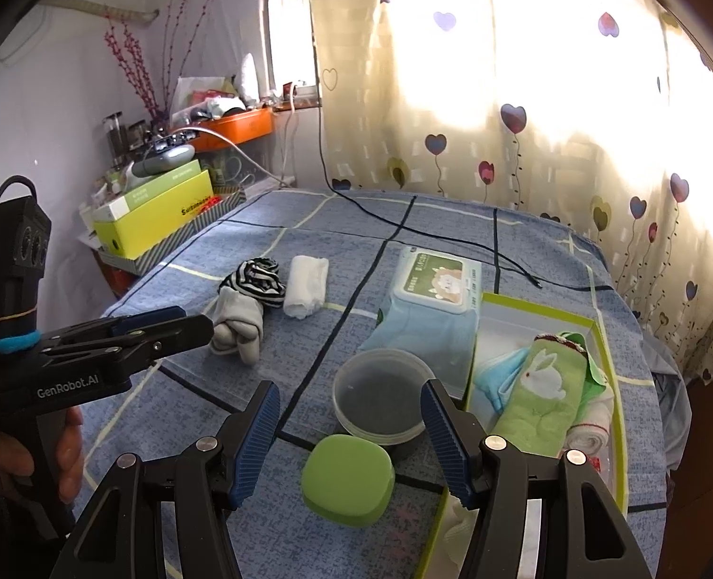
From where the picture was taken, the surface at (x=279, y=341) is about 29.0 cm away.
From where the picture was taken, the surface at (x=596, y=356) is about 22.8 cm away.
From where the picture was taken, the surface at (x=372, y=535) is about 14.6 cm away.
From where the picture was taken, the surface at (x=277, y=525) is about 15.0 cm away.
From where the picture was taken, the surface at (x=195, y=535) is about 3.7 cm away.
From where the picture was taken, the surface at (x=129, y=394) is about 22.9 cm away.
